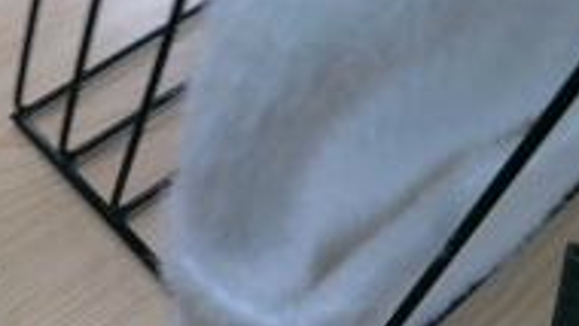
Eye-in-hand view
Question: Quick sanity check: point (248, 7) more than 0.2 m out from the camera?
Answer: nope

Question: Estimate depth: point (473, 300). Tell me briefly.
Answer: Looking through the camera, point (473, 300) is about 0.214 m away.

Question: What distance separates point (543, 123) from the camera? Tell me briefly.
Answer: Measured from the camera, point (543, 123) is 0.129 m away.

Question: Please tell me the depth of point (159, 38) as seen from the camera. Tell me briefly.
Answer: The camera is separated from point (159, 38) by 0.278 m.

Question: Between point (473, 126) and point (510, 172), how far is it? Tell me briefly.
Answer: Going straight from point (510, 172) to point (473, 126) covers 0.011 m.

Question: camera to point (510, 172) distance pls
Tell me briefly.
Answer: Point (510, 172) lies at roughly 0.134 m from the camera.

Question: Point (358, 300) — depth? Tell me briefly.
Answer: Seen from the camera, point (358, 300) lies at a depth of 0.146 m.

